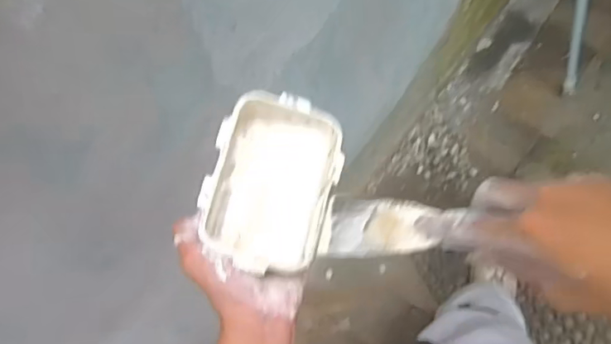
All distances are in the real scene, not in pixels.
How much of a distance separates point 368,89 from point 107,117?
0.671m

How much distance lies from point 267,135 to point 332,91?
0.411 metres

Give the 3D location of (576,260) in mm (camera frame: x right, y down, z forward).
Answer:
(152, 49, 305)

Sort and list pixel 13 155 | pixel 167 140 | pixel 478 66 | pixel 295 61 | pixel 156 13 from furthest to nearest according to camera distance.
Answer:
pixel 478 66 → pixel 295 61 → pixel 167 140 → pixel 156 13 → pixel 13 155

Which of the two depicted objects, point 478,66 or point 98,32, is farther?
point 478,66

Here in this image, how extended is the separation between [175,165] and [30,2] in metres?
0.267

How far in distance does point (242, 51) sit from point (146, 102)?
13.3 cm

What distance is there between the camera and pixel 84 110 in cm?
42.1

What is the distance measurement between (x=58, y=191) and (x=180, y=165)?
0.513 ft

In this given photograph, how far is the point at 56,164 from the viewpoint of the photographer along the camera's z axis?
1.396 feet

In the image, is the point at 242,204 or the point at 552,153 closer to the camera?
the point at 242,204

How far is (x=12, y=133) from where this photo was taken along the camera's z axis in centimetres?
36.9

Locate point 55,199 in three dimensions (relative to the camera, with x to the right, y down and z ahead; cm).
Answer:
(-20.7, 2.3, 45.0)

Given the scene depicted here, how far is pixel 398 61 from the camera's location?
1.100 m

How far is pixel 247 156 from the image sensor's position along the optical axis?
0.493 m

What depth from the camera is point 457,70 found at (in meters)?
1.608

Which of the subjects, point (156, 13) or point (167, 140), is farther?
point (167, 140)

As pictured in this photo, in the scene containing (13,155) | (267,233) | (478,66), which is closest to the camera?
(13,155)

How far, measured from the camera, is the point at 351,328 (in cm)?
145.8

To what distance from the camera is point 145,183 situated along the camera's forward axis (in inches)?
21.71

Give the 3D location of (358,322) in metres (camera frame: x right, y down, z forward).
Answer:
(0.143, 0.402, 1.455)

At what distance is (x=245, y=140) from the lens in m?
0.497

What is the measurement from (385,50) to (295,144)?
1.809 feet
